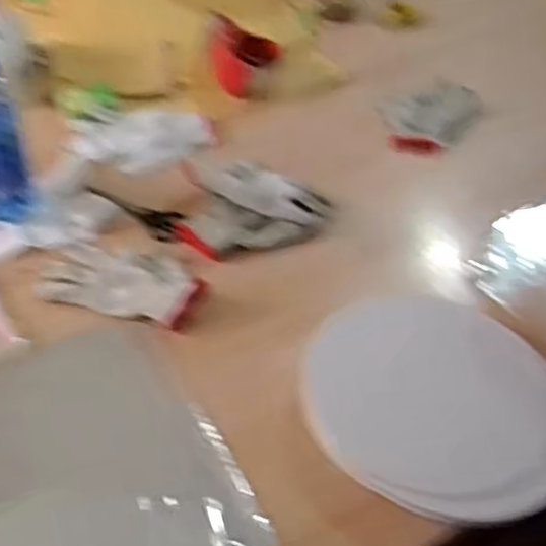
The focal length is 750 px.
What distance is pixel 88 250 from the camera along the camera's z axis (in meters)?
0.850

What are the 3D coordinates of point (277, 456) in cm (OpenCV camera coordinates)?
(0.4, 17.7, 70.8)

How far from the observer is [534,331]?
81.4 centimetres

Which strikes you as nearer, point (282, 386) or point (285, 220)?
point (282, 386)

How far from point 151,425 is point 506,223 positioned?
0.455 meters

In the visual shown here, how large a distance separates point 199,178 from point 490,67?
0.915m

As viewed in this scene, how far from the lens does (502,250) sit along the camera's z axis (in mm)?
839

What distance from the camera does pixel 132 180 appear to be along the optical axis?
0.955 meters

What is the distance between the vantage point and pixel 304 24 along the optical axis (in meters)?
1.204

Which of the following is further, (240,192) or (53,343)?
(240,192)

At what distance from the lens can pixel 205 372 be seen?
736mm

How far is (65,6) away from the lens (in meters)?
1.189

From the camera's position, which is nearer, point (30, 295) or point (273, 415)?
point (273, 415)

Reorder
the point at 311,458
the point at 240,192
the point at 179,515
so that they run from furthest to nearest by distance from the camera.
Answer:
1. the point at 240,192
2. the point at 311,458
3. the point at 179,515

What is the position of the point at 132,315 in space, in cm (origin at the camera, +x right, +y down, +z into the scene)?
(-15.1, 4.6, 79.4)

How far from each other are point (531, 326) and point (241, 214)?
0.358m

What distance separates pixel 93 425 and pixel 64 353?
0.304 ft

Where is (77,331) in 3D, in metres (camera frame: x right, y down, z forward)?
(-0.203, 0.062, 0.768)

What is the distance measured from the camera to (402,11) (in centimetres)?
132.8

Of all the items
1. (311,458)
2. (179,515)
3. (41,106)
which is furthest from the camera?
(41,106)

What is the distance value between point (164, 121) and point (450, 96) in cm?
41.5

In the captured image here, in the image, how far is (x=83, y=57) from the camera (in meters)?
1.146

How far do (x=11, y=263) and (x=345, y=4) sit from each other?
0.807m
